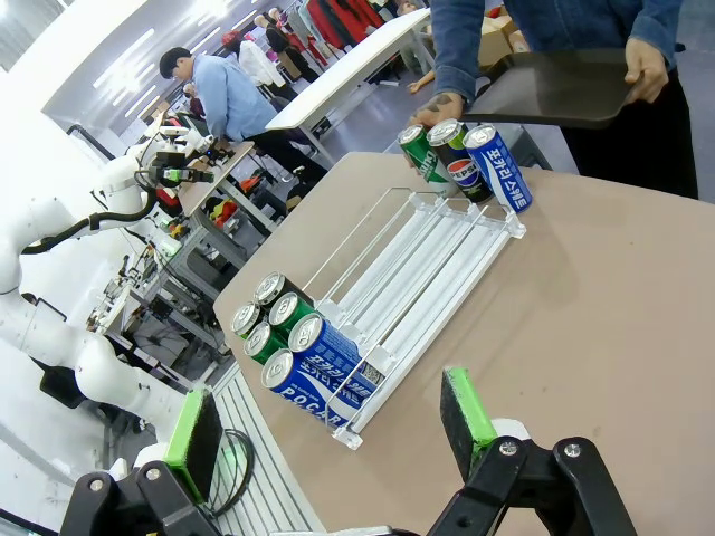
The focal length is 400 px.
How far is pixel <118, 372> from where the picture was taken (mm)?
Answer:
790 mm from the camera.
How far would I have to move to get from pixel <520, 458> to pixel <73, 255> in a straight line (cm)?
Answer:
It comes to 330.8 cm.
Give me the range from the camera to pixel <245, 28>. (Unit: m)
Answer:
It's about 4.009 m away.
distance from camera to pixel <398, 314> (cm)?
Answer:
About 58.6 cm.
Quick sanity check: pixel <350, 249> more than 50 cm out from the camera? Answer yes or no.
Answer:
Yes
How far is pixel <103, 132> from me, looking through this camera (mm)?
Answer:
Around 3744 mm.
